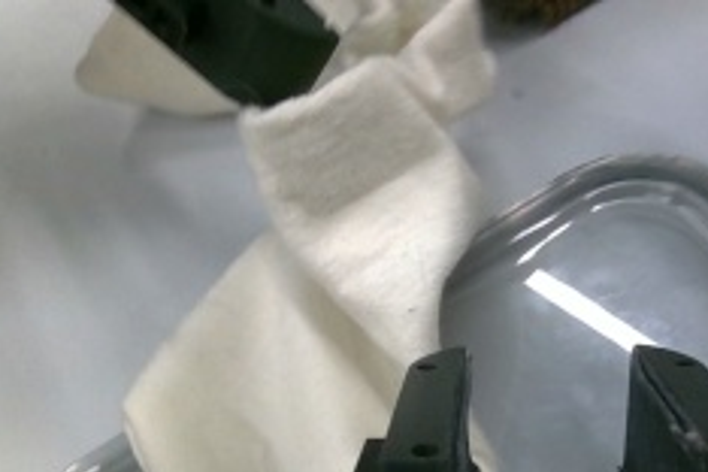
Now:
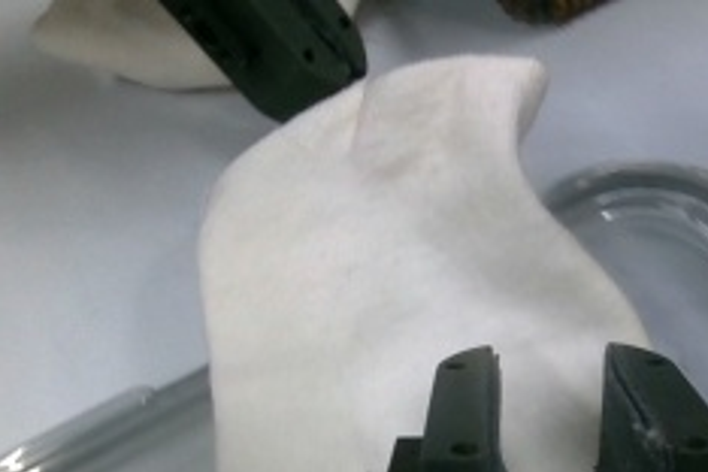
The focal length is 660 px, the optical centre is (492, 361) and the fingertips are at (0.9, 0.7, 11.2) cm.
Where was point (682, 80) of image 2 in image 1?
[662, 74]
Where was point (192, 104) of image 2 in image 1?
[216, 130]
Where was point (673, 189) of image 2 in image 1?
[658, 178]
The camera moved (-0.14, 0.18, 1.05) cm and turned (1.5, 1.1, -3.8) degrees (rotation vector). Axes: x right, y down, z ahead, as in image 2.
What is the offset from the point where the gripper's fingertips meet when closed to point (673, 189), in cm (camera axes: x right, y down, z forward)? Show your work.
Same point in image 1: (658, 178)
Lens distortion: small
Corrected for the turn = (658, 178) rotated by (-1.5, -1.1, 3.8) degrees = (655, 208)
Disparity in y = 208 - 189 = 19 px
Pixels from centre = 208 - 361 = -153 px
Depth = (focal length · move down - pixels from centre · move ahead) / disparity = (660 · 0.18 - (-153) · 1.05) / 19 = (118.8 - (-160.65)) / 19 = 279.45 / 19 = 14.7 cm
Right of the camera = (x - centre x) · depth / focal length = (673 - 492) · 14.7 / 660 = 4.0 cm
Down from the camera = (y - centre y) · depth / focal length = (189 - 361) · 14.7 / 660 = -3.8 cm
Offset = (right, down, depth) - fingertips = (4.0, -3.8, 14.7) - (0.9, 0.7, 11.2) = (3.1, -4.5, 3.5) cm
If I closed now, would that point be between the fingertips? no
